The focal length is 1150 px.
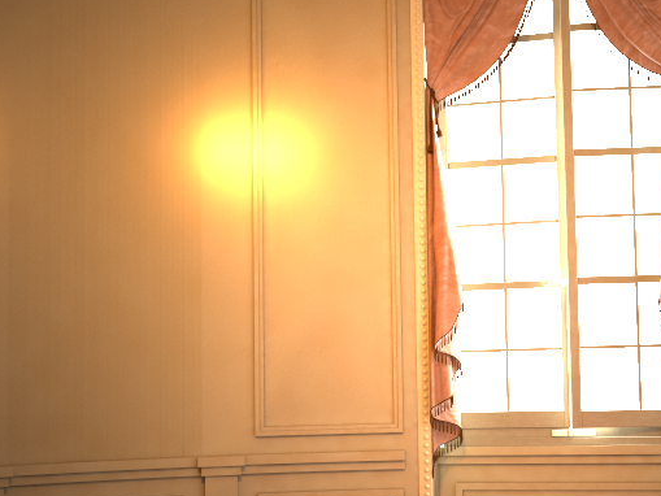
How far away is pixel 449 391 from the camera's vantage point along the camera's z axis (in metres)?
5.40

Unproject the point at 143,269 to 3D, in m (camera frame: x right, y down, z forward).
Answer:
(-0.86, 0.10, 5.52)

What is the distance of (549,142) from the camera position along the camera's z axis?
18.6ft

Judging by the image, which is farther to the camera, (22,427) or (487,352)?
(487,352)

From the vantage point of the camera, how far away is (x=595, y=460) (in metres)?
5.39

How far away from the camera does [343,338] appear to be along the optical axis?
5557 mm

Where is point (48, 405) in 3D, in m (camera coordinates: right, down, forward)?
(-1.25, 0.71, 5.33)

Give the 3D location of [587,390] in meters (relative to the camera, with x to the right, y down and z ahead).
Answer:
(1.22, 0.68, 5.36)

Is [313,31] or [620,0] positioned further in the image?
[313,31]

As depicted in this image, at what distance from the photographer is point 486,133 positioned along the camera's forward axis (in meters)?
5.78

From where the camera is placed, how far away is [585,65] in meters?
5.54

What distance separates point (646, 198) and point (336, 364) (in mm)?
1686

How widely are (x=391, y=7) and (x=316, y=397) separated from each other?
194cm

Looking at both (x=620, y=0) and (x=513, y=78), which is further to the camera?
(x=513, y=78)

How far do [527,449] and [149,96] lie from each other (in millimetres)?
2467

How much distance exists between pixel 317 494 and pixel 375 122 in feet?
5.93

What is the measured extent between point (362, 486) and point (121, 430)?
1.14m

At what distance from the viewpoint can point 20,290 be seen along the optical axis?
5352 mm

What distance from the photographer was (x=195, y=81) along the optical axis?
5663 millimetres

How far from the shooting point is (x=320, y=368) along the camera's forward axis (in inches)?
218

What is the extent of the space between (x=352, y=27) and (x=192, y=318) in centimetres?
161
